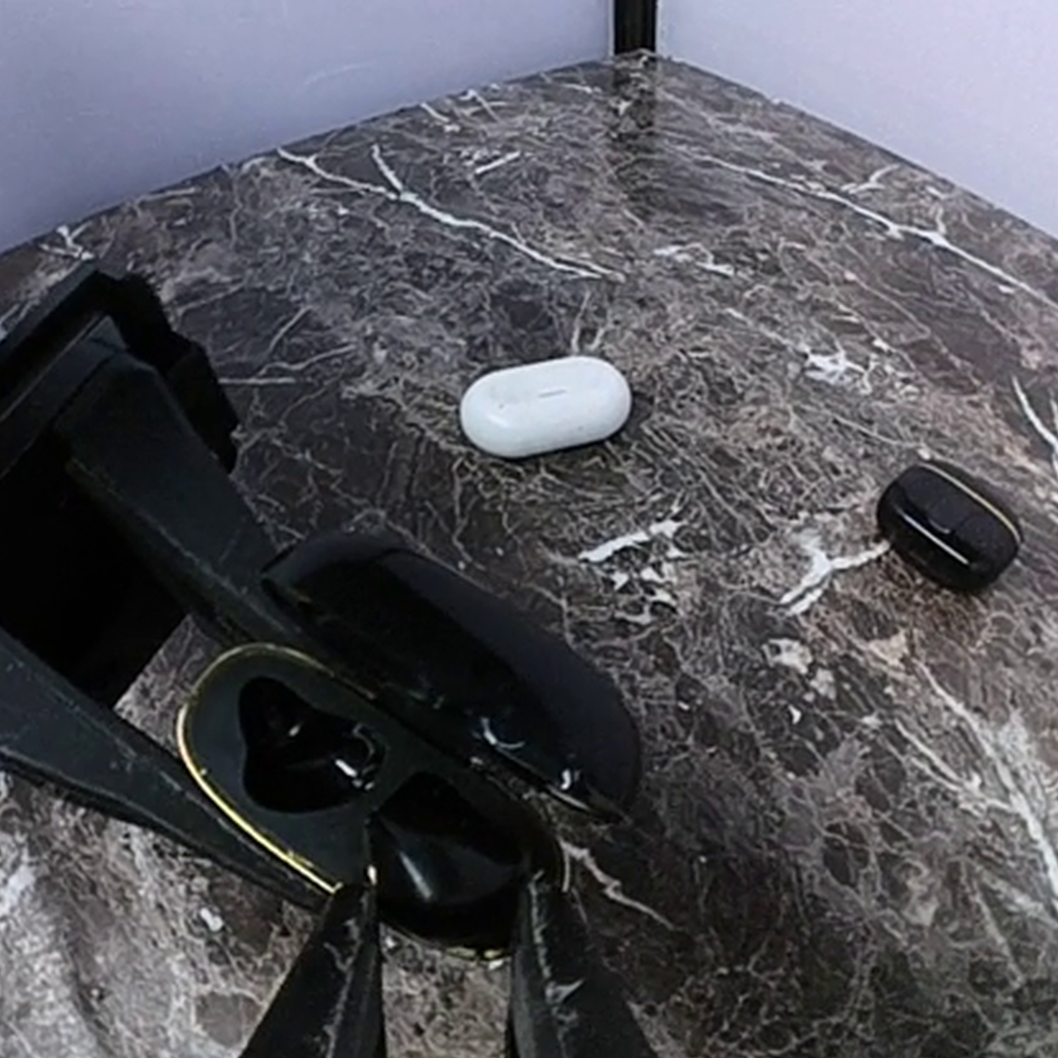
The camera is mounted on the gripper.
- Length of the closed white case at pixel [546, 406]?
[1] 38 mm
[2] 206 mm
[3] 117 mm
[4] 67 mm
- 4
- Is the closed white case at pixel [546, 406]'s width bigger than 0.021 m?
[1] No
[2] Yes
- 2
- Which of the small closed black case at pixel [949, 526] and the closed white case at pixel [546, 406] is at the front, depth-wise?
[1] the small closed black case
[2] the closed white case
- 1
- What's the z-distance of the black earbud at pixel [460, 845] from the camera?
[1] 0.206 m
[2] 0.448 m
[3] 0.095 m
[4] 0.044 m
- 3
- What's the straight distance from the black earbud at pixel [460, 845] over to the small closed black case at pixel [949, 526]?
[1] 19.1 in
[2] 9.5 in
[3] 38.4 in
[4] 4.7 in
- 2
